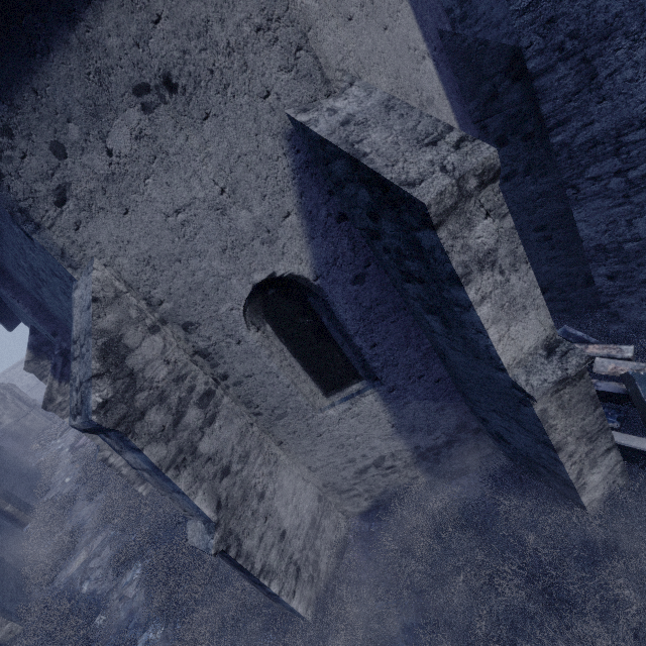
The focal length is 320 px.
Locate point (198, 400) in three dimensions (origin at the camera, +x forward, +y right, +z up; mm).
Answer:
(3818, -1474, -913)

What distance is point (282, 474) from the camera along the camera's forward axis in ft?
14.6

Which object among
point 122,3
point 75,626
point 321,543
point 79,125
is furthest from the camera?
point 75,626

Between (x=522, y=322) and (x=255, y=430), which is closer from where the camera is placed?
(x=522, y=322)

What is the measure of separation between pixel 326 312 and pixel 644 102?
395 cm

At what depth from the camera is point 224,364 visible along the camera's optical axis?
13.3 ft

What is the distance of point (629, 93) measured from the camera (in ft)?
11.0

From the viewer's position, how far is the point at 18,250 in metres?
4.51

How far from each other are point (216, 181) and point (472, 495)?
16.6ft

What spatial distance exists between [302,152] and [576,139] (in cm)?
333

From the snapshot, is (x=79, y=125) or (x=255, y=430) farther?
(x=255, y=430)

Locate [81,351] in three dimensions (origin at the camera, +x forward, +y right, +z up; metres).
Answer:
(3.30, -2.47, -0.29)

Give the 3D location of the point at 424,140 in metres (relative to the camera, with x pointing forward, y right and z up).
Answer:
(2.43, 0.76, 1.37)

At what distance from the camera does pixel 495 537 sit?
378 cm

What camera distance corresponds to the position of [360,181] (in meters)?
2.63

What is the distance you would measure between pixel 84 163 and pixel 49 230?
2.80 ft

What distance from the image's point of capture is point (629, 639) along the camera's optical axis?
2688mm

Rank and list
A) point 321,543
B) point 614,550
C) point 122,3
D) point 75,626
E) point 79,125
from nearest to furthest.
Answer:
point 122,3 → point 79,125 → point 614,550 → point 321,543 → point 75,626

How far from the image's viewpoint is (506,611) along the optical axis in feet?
10.6

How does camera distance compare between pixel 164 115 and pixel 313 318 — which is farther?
pixel 313 318

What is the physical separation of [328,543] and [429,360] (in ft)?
10.3

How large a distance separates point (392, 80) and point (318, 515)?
558 cm

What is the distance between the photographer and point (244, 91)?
2.79 m
